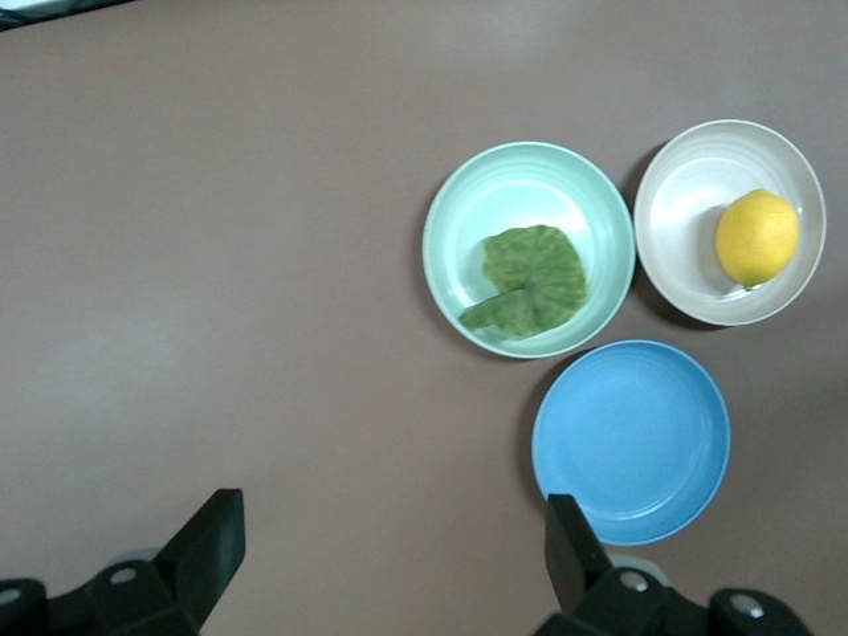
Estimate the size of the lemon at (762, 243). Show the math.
Actual size ≈ 7.5 cm
Opposite edges: (727, 208), (785, 266)
Size in pixels = √((785 − 727)² + (266 − 208)²) = 82 px
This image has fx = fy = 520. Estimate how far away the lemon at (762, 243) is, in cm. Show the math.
Distance = focal length × actual size / size in pixels = 520 × 7.5 / 82 = 47.6 cm
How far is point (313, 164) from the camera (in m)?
0.478
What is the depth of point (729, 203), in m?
0.514
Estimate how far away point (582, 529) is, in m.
0.126
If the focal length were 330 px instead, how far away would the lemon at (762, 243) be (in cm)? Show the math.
Distance = focal length × actual size / size in pixels = 330 × 7.5 / 82 = 30.2 cm
